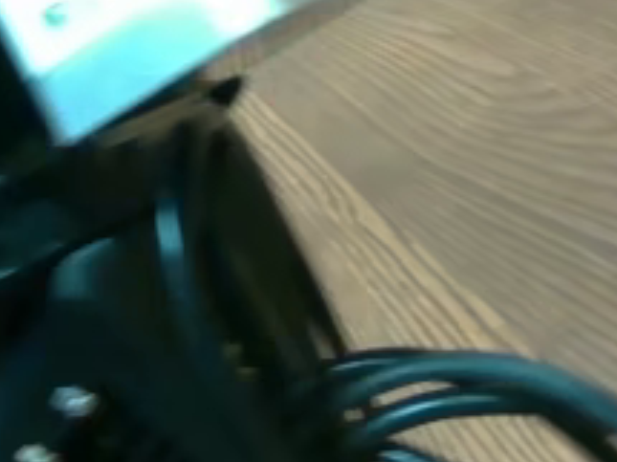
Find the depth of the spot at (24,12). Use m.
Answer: 0.112 meters
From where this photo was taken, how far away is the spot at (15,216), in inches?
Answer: 5.2 inches
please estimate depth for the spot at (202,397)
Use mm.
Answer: 141 millimeters
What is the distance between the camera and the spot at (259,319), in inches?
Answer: 6.1 inches
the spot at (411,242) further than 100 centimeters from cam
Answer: Nope
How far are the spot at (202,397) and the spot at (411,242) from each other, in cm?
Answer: 36.2 centimeters
